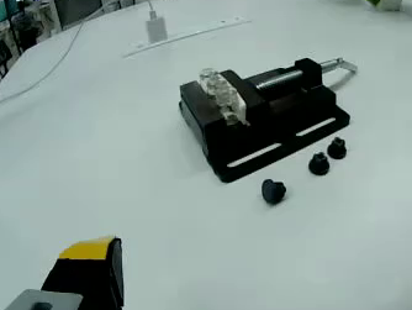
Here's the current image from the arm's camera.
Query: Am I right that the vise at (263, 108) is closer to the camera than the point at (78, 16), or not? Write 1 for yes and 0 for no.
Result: 1
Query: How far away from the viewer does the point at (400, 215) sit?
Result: 157 mm
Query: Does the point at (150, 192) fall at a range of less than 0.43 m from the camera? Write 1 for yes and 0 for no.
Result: 1
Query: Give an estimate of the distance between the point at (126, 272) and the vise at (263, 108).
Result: 177 mm
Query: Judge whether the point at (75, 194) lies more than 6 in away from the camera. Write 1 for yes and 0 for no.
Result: 1
